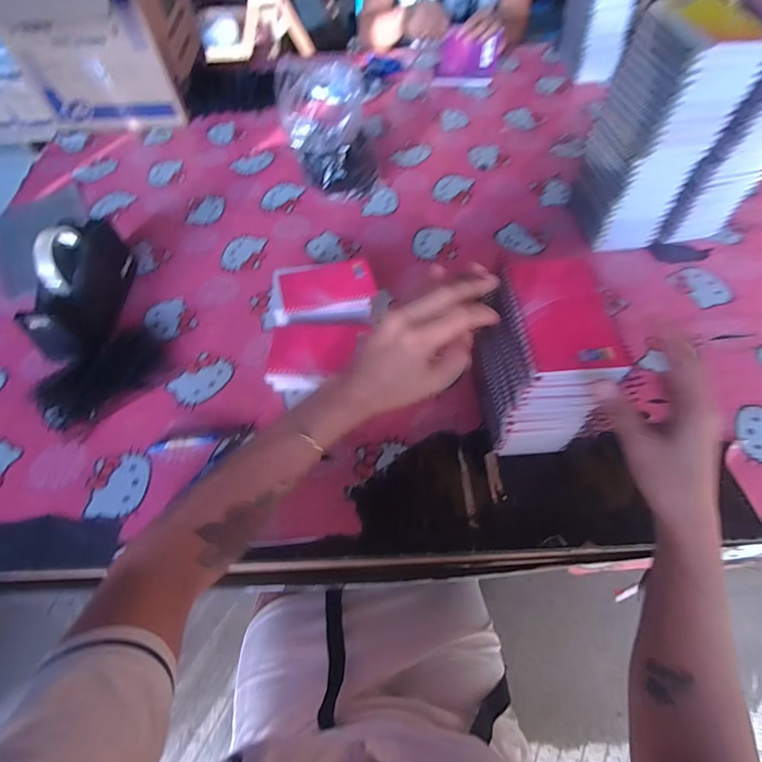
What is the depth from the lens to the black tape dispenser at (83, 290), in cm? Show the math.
Edge pixels: (73, 222), (73, 361)
Physical size across the view ≈ 19.4 cm
Apparent size = 361 − 222 = 139 px
Focal length ≈ 430 px
Distance = focal length × physical size / apparent size = 430 × 19.4 / 139 = 60.0 cm
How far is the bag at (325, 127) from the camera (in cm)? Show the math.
Edge pixels: (317, 57), (339, 197)
Physical size across the view ≈ 24.1 cm
Apparent size = √((339 − 317)² + (197 − 57)²) = 142 px
Distance = focal length × physical size / apparent size = 430 × 24.1 / 142 = 73.0 cm
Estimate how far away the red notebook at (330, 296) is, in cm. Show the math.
Edge pixels: (269, 300), (378, 292)
Physical size across the view ≈ 15.1 cm
Apparent size = √((378 − 269)² + (300 − 292)²) = 109 px
Distance = focal length × physical size / apparent size = 430 × 15.1 / 109 = 59.6 cm
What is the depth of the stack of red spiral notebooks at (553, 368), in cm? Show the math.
Edge pixels: (551, 258), (551, 453)
Physical size across the view ≈ 21.1 cm
Apparent size = 453 − 258 = 195 px
Distance = focal length × physical size / apparent size = 430 × 21.1 / 195 = 46.5 cm
